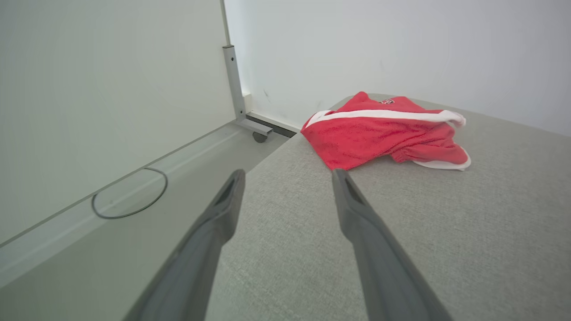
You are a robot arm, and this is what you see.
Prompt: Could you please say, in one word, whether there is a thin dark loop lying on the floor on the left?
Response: Yes

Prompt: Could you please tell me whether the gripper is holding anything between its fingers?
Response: No, it's empty.

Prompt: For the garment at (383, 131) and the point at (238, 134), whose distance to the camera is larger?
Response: The point at (238, 134).

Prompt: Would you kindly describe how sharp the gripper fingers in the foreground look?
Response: Slightly blurry

